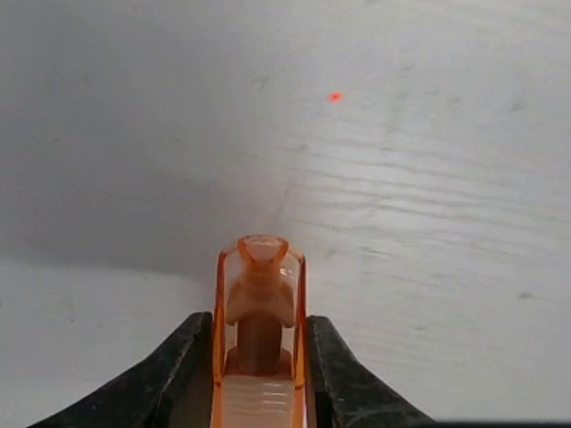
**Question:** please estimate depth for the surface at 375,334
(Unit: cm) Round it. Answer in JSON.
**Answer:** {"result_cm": 18}

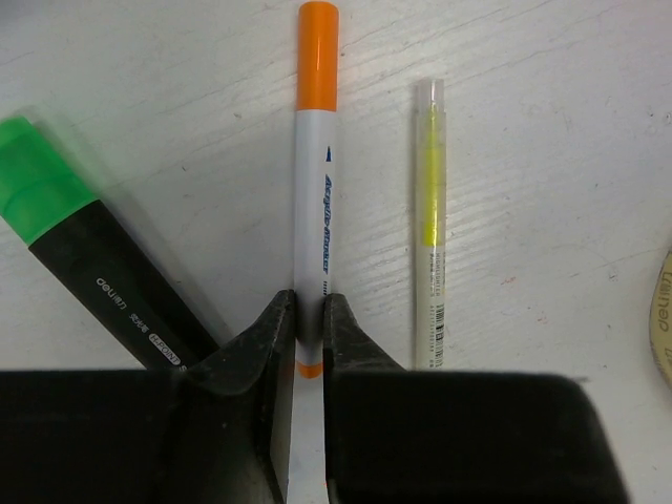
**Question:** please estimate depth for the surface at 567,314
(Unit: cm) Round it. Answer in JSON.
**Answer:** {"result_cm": 16}

